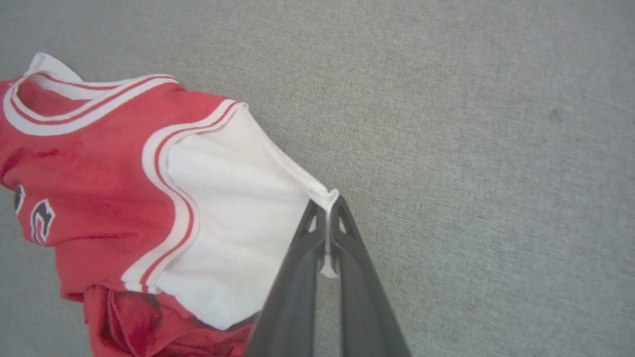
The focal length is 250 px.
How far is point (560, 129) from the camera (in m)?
0.16
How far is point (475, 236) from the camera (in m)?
0.15
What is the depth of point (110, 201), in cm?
15.8
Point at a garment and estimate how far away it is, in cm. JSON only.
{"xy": [164, 195], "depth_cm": 15.4}
